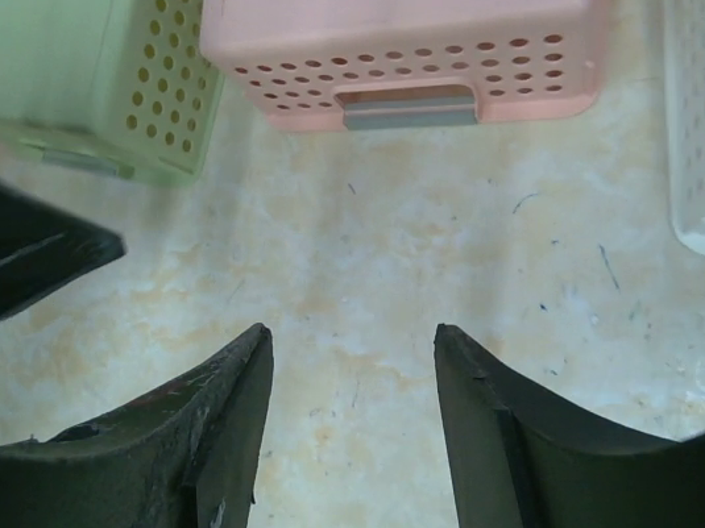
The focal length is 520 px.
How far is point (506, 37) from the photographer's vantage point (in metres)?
0.22

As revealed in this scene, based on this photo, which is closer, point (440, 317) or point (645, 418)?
point (645, 418)

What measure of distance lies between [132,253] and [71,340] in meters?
0.09

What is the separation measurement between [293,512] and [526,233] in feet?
0.71

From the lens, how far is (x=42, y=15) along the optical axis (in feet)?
1.05

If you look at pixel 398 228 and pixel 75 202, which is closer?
pixel 398 228

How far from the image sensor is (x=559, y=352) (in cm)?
26.7

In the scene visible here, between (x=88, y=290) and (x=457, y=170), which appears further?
(x=88, y=290)

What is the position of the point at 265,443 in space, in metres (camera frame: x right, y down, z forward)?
(-0.055, 0.114, 0.329)

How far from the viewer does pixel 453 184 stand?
11.68 inches

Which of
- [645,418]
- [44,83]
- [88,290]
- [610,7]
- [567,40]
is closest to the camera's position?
[567,40]

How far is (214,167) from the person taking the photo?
36.3 centimetres

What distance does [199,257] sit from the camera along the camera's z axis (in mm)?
361

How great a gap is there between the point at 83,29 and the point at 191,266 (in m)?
0.16

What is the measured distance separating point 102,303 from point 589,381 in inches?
13.30

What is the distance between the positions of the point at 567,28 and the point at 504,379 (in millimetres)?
175

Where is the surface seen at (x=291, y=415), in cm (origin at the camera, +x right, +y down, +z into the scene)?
(-3.8, 9.4, 32.3)

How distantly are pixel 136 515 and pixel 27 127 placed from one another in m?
0.34

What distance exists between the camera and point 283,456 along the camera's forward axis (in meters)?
0.32

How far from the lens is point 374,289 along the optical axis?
310 millimetres

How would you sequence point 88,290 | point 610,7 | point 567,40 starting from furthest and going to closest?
point 88,290
point 610,7
point 567,40

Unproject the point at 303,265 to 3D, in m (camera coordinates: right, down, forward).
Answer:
(-0.031, 0.001, 0.329)

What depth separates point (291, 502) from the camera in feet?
1.04
